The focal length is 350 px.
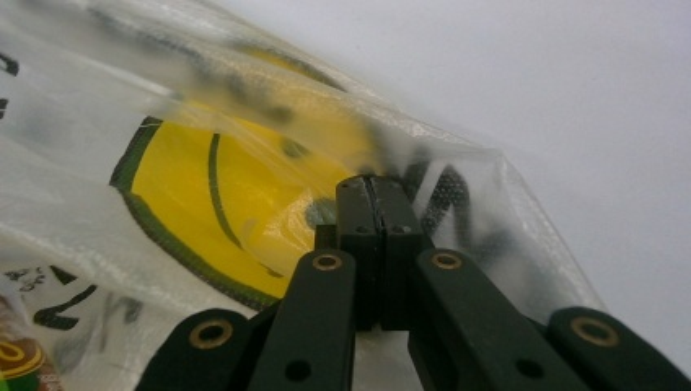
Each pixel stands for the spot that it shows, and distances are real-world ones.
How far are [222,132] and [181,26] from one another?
0.050 meters

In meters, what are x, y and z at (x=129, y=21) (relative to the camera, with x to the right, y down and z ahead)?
(-0.085, -0.069, 0.139)

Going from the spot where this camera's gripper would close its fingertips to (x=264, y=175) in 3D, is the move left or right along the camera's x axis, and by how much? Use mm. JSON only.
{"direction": "left", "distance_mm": 34}

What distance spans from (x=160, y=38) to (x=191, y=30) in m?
0.012

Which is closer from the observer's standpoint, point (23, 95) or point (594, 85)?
point (594, 85)

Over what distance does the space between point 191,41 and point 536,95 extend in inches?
4.98

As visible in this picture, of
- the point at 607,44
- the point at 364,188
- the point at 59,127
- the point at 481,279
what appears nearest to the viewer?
the point at 481,279

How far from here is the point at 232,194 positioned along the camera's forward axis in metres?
0.112

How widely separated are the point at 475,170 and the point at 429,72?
0.159 feet

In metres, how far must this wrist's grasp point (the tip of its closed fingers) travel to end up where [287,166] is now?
0.032

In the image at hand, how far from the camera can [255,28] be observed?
0.137 m

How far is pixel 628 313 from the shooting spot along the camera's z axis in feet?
0.309

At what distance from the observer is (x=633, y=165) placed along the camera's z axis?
0.353 ft

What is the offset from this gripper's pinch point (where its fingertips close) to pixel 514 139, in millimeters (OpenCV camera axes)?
(47, -27, 4)

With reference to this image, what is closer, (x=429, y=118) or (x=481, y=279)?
(x=481, y=279)

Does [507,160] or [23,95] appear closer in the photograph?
[507,160]

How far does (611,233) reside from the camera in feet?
0.334

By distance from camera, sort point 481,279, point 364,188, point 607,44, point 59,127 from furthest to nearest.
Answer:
point 59,127 → point 607,44 → point 364,188 → point 481,279

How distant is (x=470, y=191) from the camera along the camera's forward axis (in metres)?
0.102

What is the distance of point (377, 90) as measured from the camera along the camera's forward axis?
0.125 metres

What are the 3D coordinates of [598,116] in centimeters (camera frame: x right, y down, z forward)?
(8.3, -2.6, 11.5)

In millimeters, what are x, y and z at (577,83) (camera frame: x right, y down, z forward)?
(80, -39, 120)

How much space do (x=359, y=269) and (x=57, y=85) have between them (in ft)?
0.536

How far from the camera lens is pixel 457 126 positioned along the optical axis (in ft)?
0.374

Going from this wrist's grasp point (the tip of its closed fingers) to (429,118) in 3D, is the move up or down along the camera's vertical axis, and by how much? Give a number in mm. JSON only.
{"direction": "up", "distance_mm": 33}

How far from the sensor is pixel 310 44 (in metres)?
0.144

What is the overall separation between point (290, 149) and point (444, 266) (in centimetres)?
6.5
